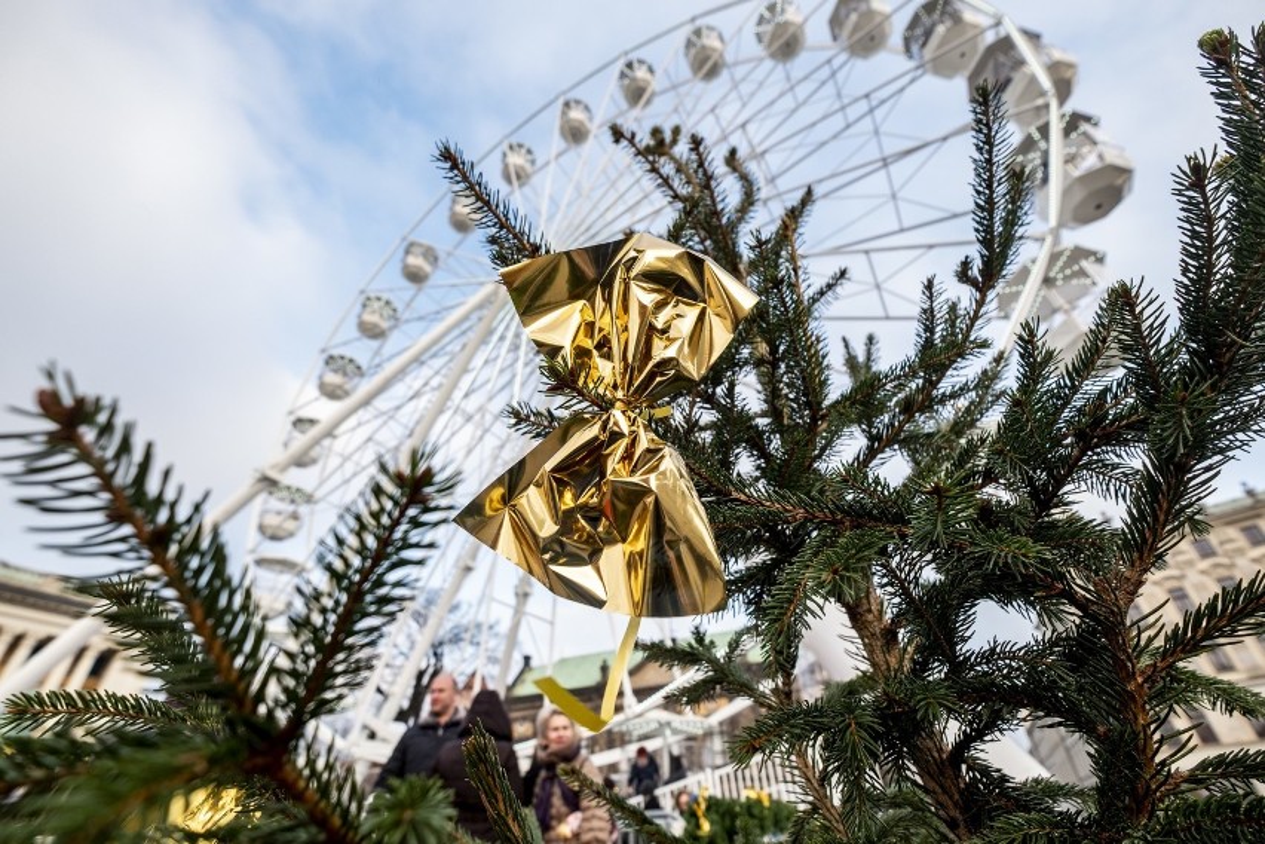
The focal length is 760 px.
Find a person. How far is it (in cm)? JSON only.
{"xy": [426, 734], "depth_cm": 470.4}
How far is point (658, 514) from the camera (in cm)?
158.3
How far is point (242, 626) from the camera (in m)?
0.75
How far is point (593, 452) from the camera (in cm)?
164.9
